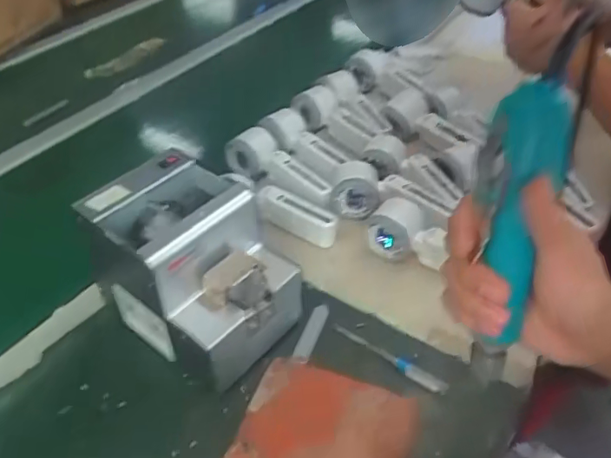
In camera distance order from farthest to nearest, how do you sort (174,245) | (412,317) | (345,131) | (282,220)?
1. (345,131)
2. (282,220)
3. (412,317)
4. (174,245)

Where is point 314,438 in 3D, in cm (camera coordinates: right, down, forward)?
(0.7, 16.8, 42.9)

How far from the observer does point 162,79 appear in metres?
1.120

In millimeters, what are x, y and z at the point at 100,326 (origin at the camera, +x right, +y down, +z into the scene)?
(-217, 103, 551)

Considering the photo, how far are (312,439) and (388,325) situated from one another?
0.576 feet

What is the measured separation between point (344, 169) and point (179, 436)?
38.5cm

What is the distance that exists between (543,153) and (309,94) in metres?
0.539

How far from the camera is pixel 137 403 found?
1.624ft

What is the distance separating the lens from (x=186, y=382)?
50.9cm

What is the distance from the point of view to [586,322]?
351 millimetres

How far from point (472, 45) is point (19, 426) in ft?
3.132

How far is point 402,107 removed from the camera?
2.698 ft

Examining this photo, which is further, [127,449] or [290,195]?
[290,195]

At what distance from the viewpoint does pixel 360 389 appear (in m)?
0.469

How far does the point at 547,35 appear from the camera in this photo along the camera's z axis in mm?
747

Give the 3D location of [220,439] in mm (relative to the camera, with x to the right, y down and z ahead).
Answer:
(-75, 187, 471)

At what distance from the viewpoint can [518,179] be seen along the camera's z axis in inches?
12.33

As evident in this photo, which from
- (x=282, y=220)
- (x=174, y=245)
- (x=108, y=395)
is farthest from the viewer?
(x=282, y=220)

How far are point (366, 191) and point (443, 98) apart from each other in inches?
9.66

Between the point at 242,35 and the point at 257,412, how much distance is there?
94.2cm

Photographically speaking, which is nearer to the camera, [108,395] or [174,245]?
[174,245]

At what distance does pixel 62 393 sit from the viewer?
49.3cm

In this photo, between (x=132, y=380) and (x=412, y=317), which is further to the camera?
(x=412, y=317)
